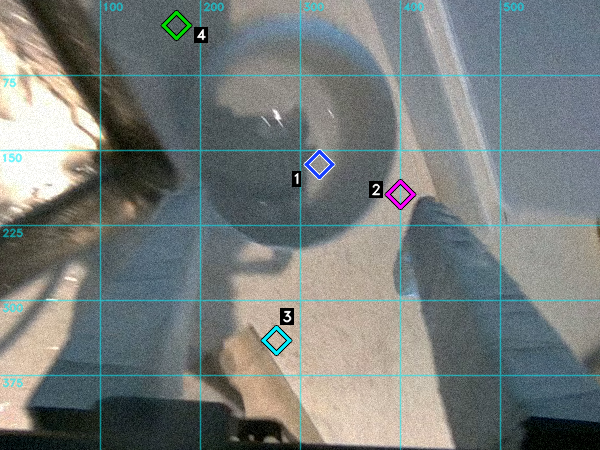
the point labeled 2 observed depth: 31.1 centimetres
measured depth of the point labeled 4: 23.2 centimetres
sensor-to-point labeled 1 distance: 27.7 centimetres
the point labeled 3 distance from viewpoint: 28.8 centimetres
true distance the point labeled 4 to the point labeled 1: 11.8 centimetres
